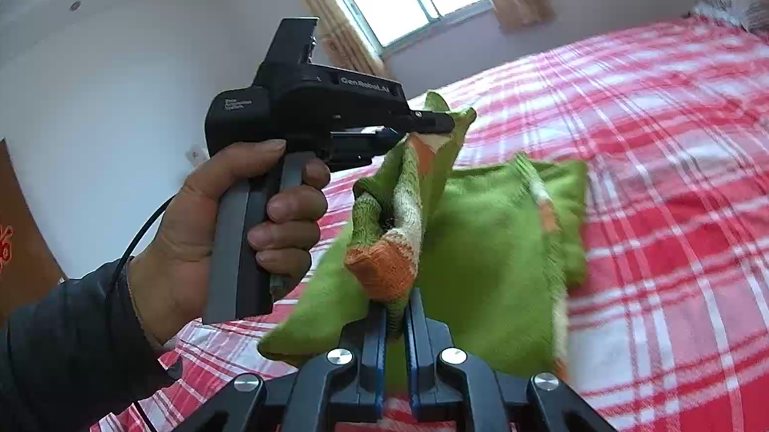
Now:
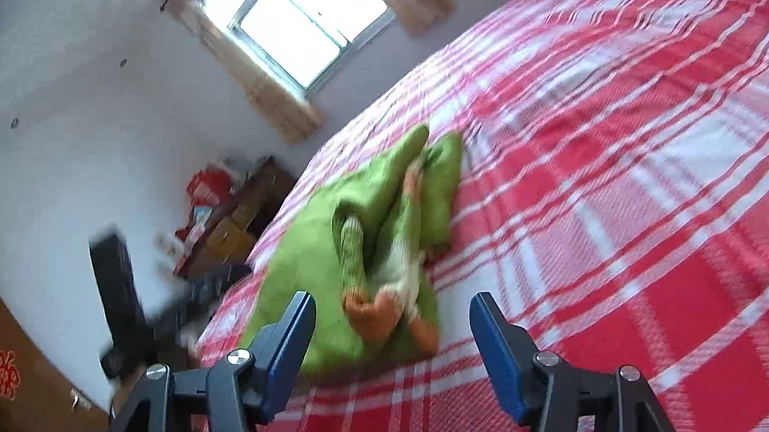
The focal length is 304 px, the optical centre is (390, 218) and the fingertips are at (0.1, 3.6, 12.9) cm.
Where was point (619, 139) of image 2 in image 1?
[742, 243]
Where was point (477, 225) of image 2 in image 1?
[607, 272]
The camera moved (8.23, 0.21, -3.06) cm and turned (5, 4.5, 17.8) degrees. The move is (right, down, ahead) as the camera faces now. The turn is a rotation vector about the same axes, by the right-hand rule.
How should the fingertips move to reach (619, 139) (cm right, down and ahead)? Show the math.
Same point in image 1: (742, 243)
Lens distortion: too large to triangulate
Estimated depth ≈ 14.1 cm
Right of the camera ≈ 13.9 cm
Down from the camera ≈ -4.8 cm
Offset = (right, down, depth) − fingertips = (13.9, -4.8, 14.1) − (0.1, 3.6, 12.9) = (13.8, -8.4, 1.2) cm
Would closing now pinch that exact spot? no
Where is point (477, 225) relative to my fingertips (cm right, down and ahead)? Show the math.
Same point in image 1: (607, 272)
Lens distortion: too large to triangulate
Estimated depth ≈ 20.2 cm
Right of the camera = (x − centre x) × depth / focal length = (477 − 390) × 20.2 / 304 = 5.8 cm
Down from the camera = (y − centre y) × depth / focal length = (225 − 218) × 20.2 / 304 = 0.5 cm
Offset = (right, down, depth) − fingertips = (5.8, 0.5, 20.2) − (0.1, 3.6, 12.9) = (5.7, -3.1, 7.3) cm
Would closing now pinch that exact spot? no
